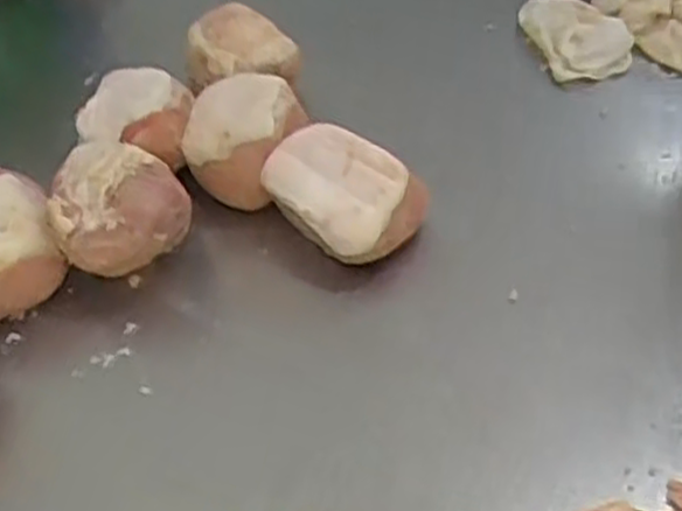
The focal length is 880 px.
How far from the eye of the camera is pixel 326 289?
2.722 ft

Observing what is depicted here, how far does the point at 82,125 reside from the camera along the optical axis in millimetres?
941

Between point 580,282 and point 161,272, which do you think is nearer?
point 580,282

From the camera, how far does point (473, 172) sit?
3.729 ft

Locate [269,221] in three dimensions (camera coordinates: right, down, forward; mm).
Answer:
(-71, -35, 888)

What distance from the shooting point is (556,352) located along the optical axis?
69.5 centimetres

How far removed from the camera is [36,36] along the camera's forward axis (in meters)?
1.306

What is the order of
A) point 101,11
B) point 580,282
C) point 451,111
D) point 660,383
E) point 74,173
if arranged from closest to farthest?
point 660,383 < point 580,282 < point 74,173 < point 451,111 < point 101,11

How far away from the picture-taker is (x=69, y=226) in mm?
801

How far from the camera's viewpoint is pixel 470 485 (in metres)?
0.643

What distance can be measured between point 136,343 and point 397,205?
266mm

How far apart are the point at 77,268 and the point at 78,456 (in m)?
0.178

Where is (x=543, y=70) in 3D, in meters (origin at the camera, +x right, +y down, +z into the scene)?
(0.235, -0.214, 1.010)

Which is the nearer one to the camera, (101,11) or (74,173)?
(74,173)

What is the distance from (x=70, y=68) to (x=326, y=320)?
0.615 meters

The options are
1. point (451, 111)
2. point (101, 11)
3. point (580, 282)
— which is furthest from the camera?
point (101, 11)

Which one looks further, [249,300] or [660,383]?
[249,300]

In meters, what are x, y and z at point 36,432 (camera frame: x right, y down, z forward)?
(-0.258, 0.150, 0.766)

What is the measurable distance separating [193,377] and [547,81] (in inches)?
20.73

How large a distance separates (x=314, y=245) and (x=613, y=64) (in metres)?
0.399

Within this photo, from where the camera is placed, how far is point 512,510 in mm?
623

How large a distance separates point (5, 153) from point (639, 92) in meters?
0.747

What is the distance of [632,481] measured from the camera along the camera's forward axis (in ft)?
2.008
